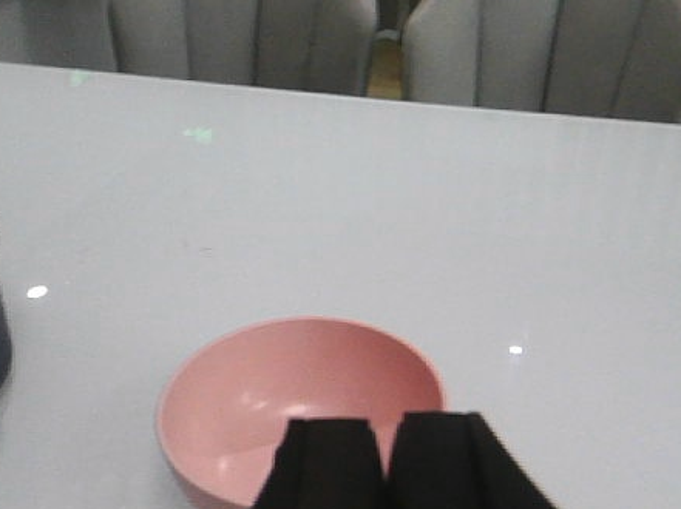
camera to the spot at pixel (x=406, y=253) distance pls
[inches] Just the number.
23.0
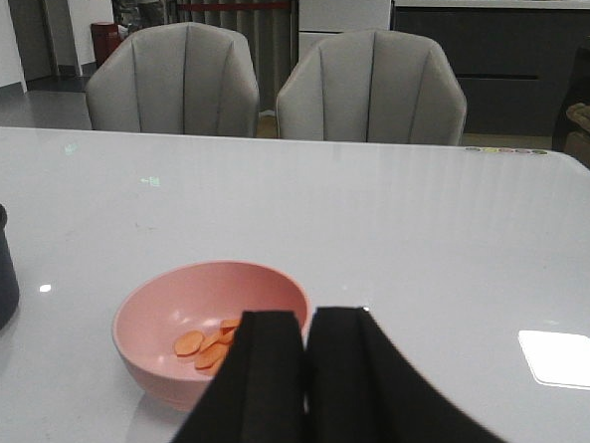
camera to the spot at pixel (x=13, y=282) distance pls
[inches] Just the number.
16.8
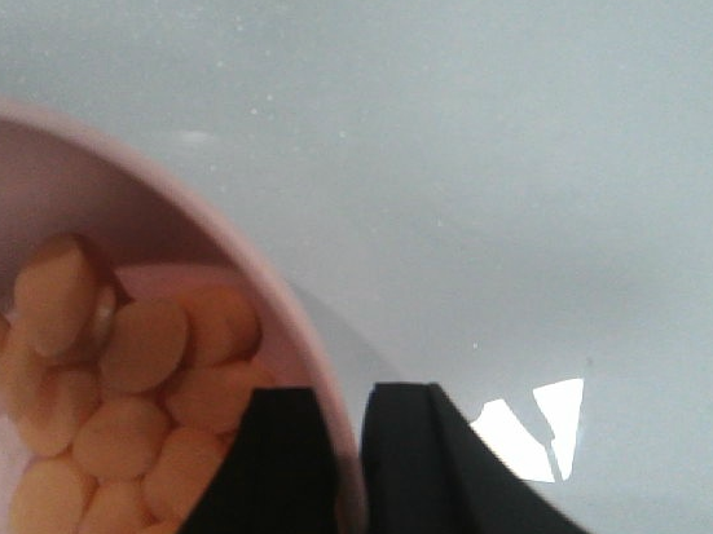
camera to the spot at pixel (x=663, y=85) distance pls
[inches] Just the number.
5.2
